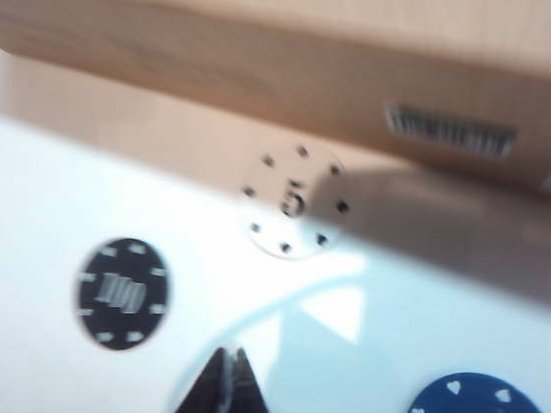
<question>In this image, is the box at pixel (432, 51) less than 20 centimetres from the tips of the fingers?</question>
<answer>yes</answer>
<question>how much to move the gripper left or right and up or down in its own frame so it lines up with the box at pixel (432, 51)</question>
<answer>right: 3.6 centimetres and up: 5.9 centimetres</answer>
